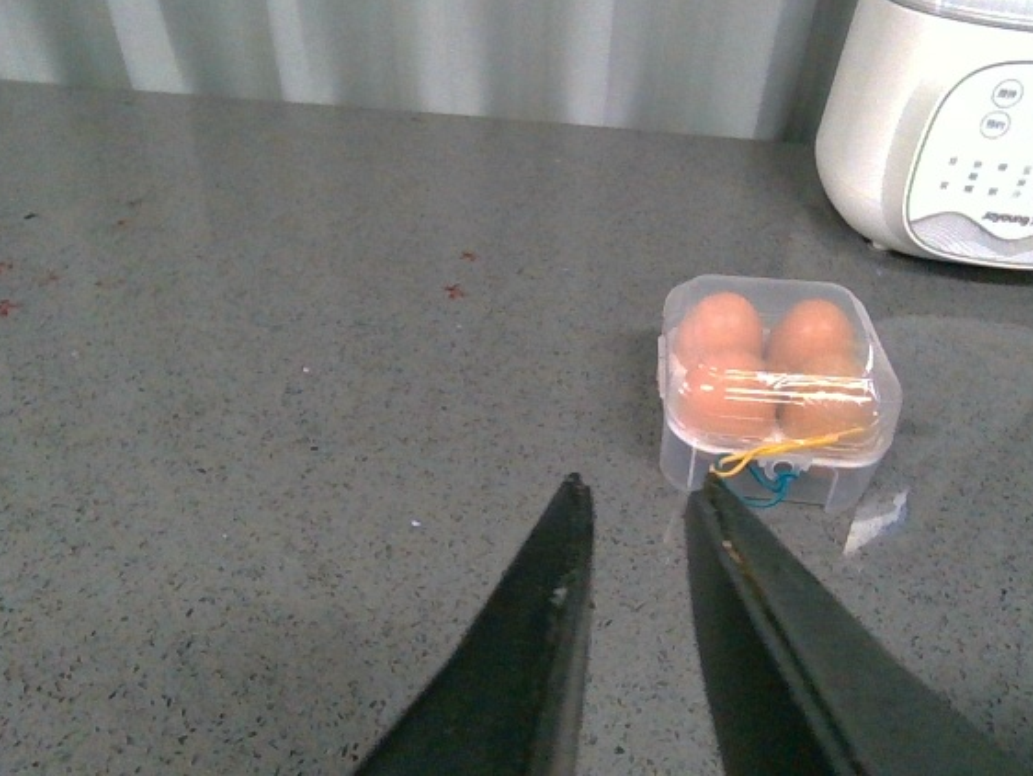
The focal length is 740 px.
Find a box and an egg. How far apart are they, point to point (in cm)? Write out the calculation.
Box: at (778, 379), depth ≈ 31.5 cm
Egg: at (721, 324), depth ≈ 34.6 cm
Gap in the image plane ≈ 3.0 cm
Depth gap = 34.6 − 31.5 = 3.1 cm
Straight-line distance = √(gap in the image plane² + depth gap²) = √(3.0² + 3.1²) = 4.3 cm
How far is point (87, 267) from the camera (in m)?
0.46
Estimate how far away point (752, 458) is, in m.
0.31
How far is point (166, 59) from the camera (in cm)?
71.9
